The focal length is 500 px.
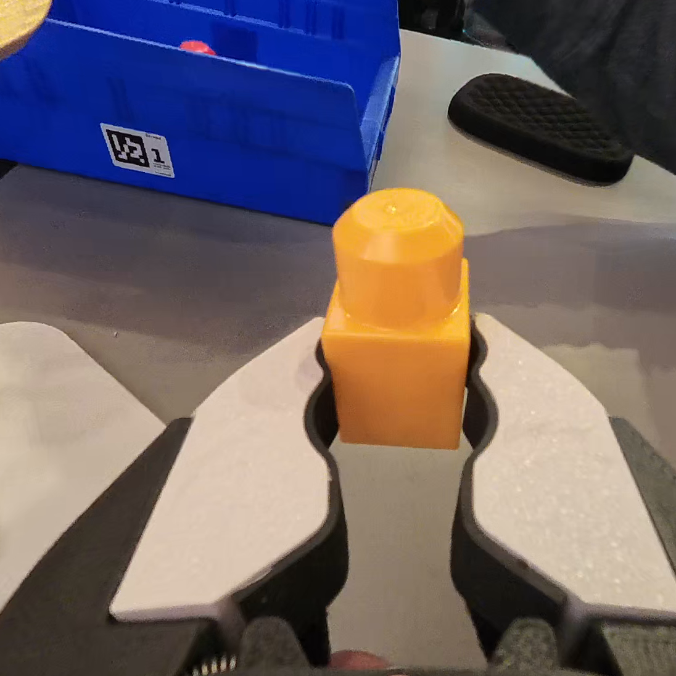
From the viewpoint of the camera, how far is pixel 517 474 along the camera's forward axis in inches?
2.98

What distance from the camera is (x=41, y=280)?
310 mm

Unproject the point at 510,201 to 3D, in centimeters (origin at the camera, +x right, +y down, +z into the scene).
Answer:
(14.7, -11.2, 40.7)

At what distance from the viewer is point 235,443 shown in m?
0.088

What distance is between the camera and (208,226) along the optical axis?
1.162 ft

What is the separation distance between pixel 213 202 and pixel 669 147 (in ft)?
1.056

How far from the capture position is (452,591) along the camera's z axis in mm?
204

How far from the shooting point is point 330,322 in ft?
0.351

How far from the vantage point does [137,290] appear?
310 mm

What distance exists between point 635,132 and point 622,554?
36.3cm

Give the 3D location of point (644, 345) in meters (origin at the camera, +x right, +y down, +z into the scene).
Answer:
(0.207, 0.006, 0.309)

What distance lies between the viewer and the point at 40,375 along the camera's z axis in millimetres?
263

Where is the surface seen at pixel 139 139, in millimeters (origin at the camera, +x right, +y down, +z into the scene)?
(-120, -122, 339)

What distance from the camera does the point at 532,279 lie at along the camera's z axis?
0.344 metres
